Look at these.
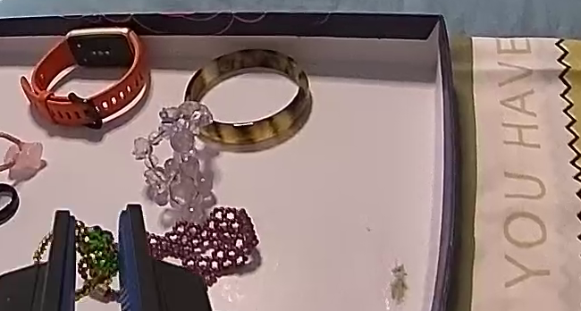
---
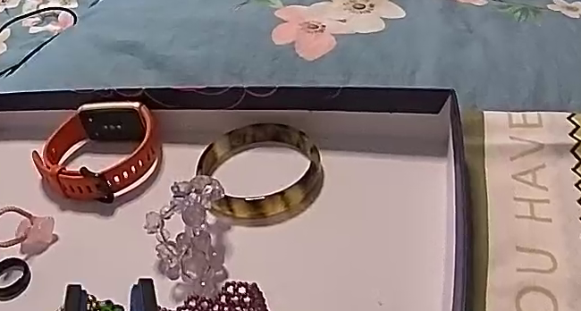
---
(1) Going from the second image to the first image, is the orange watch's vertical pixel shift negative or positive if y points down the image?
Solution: Negative
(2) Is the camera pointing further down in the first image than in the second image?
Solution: Yes
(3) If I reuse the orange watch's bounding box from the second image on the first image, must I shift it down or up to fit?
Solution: Up
